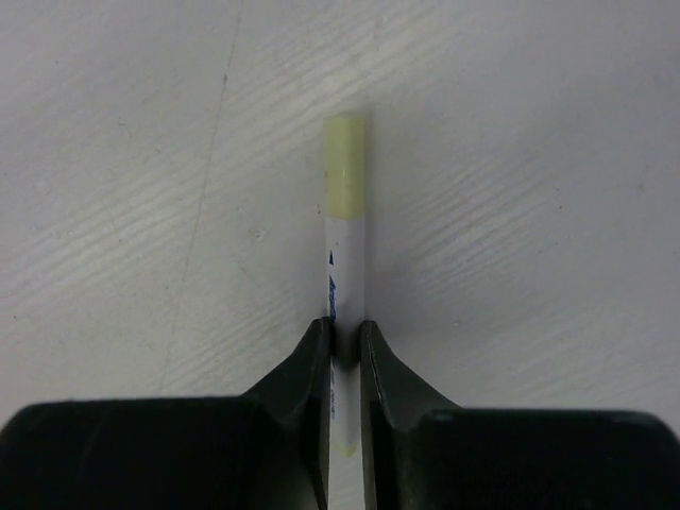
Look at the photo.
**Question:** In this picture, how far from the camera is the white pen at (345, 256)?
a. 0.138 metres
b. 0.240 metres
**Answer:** a

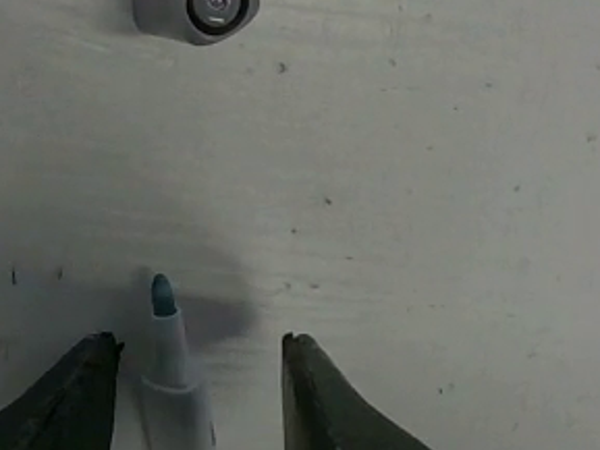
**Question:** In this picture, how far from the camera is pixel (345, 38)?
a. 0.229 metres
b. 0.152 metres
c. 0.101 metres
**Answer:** b

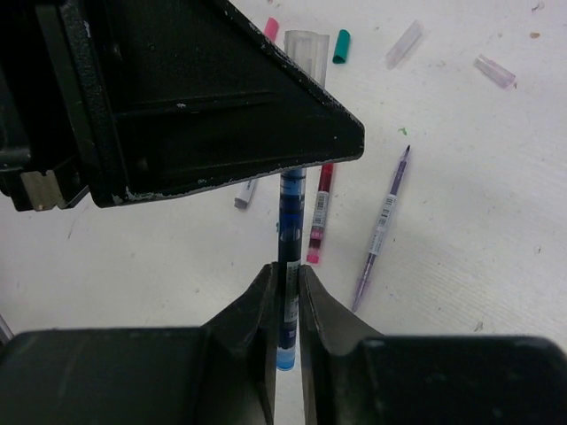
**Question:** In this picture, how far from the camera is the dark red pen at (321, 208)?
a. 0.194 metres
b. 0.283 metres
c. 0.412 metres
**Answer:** b

